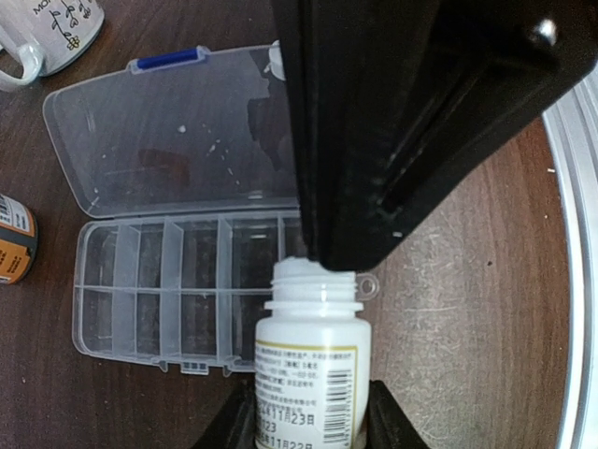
Q1. What's the camera's distance to the point at (242, 386)? Answer in a sentence.
A1. The point at (242, 386) sits 3.4 inches from the camera.

Q2. Find the difference in distance from the camera, the point at (563, 254) versus the point at (291, 367). Answer in a sentence.
A2. The depth gap between the point at (291, 367) and the farther point at (563, 254) is 2.6 inches.

Q3. Can you measure the point at (221, 149) to the point at (420, 392)? Answer in a sentence.
A3. Measured point to point, the point at (221, 149) and the point at (420, 392) are 5.4 inches apart.

Q4. Say which is nearer to the lens: the point at (54, 174) or the point at (420, 392). Answer in a sentence.
A4. Out of the point at (54, 174) and the point at (420, 392), closest to the camera is the point at (420, 392).

Q5. In this picture, how far from the camera is the point at (120, 255)? Answer in a sentence.
A5. By my estimate, the point at (120, 255) is 5.5 inches from the camera.

Q6. How much distance separates the camera from the point at (221, 149)? Answer in a sentence.
A6. The point at (221, 149) sits 4.8 inches from the camera.

